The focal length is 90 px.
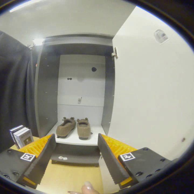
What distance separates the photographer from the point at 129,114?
0.847 feet

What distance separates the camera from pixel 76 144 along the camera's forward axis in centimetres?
37.4

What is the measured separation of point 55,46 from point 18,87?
2.427ft

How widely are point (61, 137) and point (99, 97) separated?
0.41 m

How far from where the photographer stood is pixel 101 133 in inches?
20.13

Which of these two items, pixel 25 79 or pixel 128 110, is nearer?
pixel 128 110

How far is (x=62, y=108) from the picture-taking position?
61.6 centimetres

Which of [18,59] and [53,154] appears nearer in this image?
[53,154]

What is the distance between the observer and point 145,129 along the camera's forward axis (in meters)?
0.17

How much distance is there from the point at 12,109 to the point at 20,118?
0.16m

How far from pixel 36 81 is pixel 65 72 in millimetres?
326

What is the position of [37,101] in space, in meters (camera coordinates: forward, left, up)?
(0.321, 0.256, -0.019)

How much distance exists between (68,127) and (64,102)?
244mm

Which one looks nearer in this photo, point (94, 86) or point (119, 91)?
point (119, 91)

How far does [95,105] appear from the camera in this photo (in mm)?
643

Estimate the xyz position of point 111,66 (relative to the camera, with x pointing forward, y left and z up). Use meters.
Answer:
(0.473, -0.090, 0.202)

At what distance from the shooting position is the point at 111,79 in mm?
492

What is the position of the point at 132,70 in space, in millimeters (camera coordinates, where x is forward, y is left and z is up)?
(249, -114, 92)

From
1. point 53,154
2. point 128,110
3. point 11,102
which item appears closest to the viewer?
point 128,110

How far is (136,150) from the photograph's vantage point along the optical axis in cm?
7.3

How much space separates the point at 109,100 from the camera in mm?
504

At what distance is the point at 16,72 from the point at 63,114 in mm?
773

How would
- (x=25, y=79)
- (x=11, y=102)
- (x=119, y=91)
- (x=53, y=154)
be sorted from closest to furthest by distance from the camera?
(x=119, y=91)
(x=53, y=154)
(x=11, y=102)
(x=25, y=79)
